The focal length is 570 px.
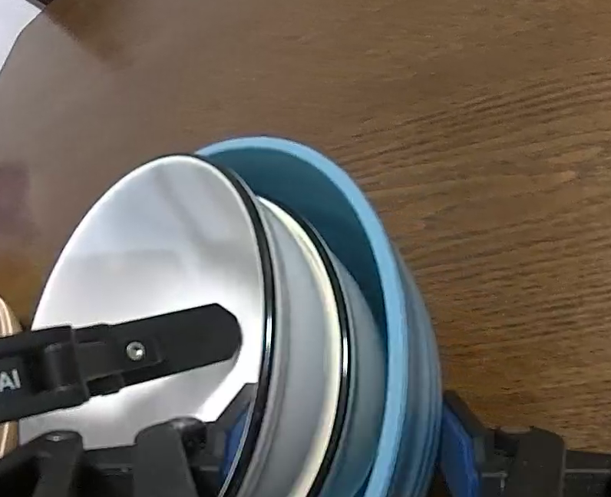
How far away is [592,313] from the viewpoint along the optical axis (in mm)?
184

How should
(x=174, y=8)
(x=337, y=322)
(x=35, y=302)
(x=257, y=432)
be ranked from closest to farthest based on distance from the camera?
1. (x=257, y=432)
2. (x=337, y=322)
3. (x=35, y=302)
4. (x=174, y=8)

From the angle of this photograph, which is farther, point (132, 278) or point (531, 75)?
point (531, 75)

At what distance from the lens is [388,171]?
26.6 centimetres

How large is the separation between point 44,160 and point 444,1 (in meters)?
0.437

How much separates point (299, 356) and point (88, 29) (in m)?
0.666

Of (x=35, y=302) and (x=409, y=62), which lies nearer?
(x=409, y=62)

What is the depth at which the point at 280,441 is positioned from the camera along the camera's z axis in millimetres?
107

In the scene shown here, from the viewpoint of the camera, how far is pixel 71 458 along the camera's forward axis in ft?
0.266

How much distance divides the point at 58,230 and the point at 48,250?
1.9cm

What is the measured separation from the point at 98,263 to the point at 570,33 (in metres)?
0.224

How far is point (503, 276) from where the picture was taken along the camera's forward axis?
0.211 meters

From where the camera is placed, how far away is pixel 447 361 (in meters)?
0.212

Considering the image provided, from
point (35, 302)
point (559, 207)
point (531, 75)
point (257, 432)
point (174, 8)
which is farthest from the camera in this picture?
point (174, 8)

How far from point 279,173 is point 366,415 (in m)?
0.067

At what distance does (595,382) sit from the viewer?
17.4cm

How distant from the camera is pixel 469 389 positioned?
202mm

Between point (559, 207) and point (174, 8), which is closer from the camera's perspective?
point (559, 207)

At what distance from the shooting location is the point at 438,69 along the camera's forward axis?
10.70 inches

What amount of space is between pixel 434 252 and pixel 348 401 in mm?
129

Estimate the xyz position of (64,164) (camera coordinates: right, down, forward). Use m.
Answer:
(-0.231, -0.081, 0.507)

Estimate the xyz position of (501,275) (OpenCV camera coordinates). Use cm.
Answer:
(7.6, 1.0, 21.2)

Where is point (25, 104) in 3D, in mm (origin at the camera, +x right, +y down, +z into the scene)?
(-379, -194, 685)
